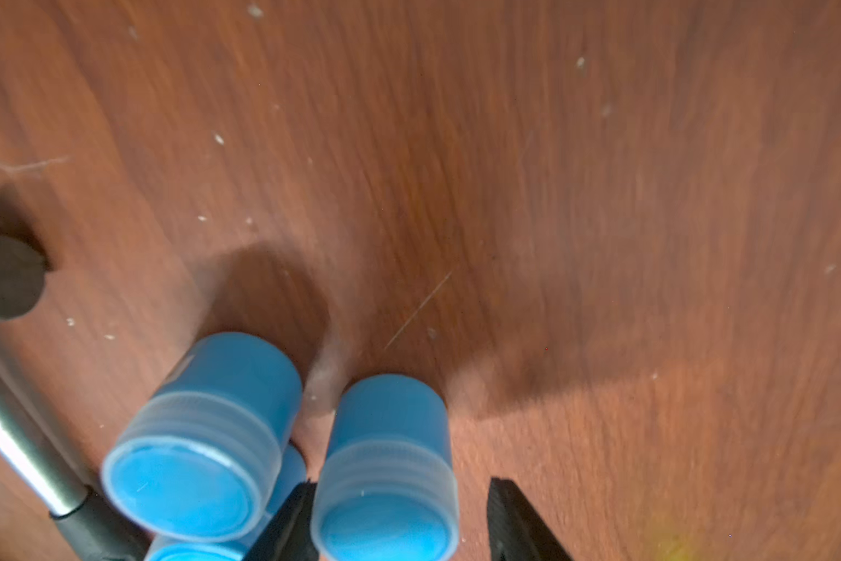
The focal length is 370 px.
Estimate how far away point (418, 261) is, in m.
0.09
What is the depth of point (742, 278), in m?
0.08
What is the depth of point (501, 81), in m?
0.07
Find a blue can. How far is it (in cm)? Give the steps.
Location: (190, 470)
Endpoints: (151, 397), (275, 483)
Apparent size = √((275 − 151)² + (483 − 397)²) = 151 px
Physical size ≈ 3.1 cm
Depth = focal length × physical size ÷ apparent size = 370 × 3.1 ÷ 151 = 7.6 cm
